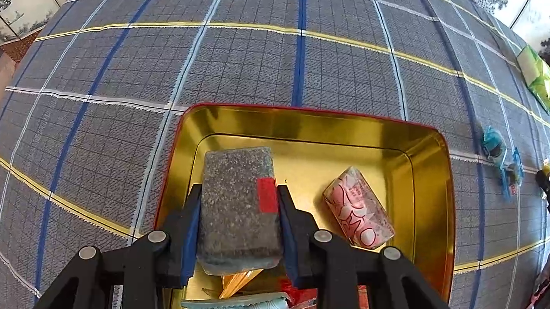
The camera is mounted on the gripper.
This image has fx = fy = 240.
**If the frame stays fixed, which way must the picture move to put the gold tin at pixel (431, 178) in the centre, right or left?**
Left.

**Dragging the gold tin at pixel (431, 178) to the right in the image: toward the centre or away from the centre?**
Away from the centre.

